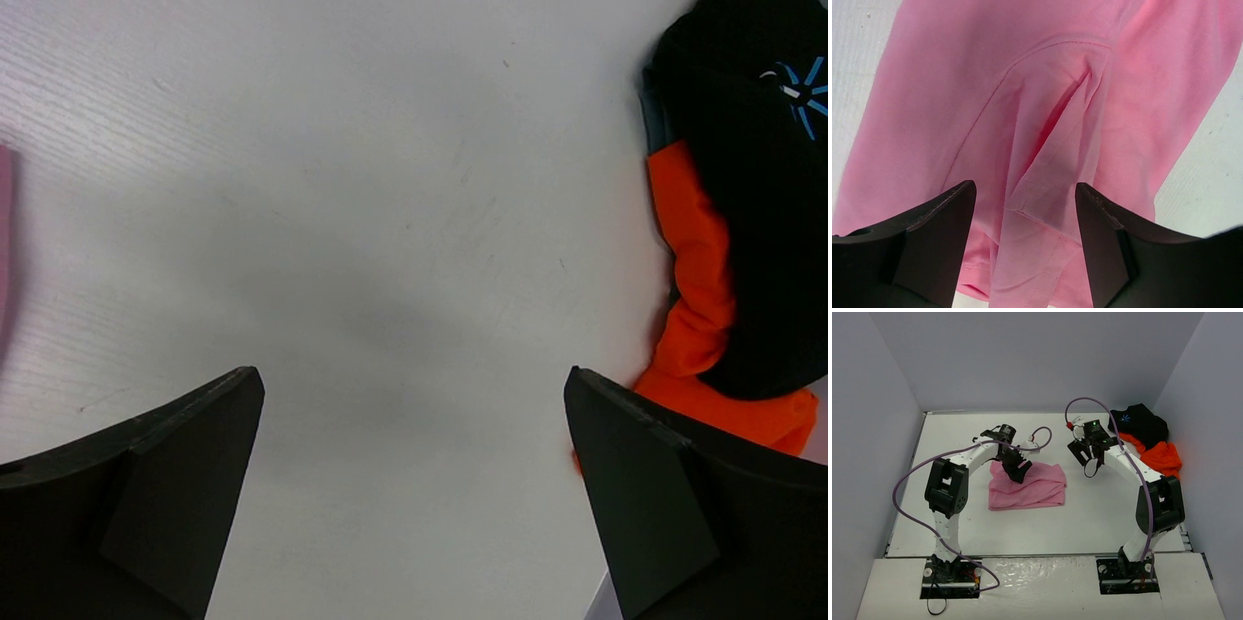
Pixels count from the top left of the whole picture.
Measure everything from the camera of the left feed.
Query: how far do I still have to push forward to be even with the orange t-shirt at 698,291
Result: Approx. 14.1cm.
Query: how far do I still have to push forward to be even with the black t-shirt at 751,179
Result: Approx. 15.5cm.
Query: Quick one: lateral offset from the jaws to the orange t-shirt at 698,291?
Result: 18.5cm to the right.
Query: I need to line up with the black t-shirt at 751,179. How far sideways?
Result: 18.8cm to the right.
